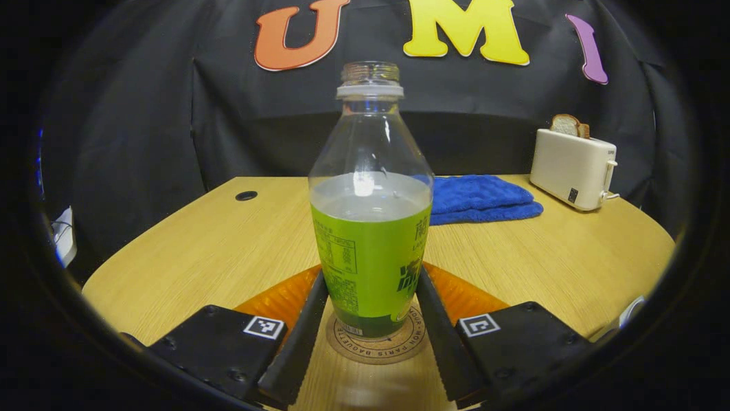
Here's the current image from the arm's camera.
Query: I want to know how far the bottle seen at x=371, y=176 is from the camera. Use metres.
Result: Around 0.09 metres.
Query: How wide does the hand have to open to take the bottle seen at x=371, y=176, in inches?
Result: I'd say 2 inches.
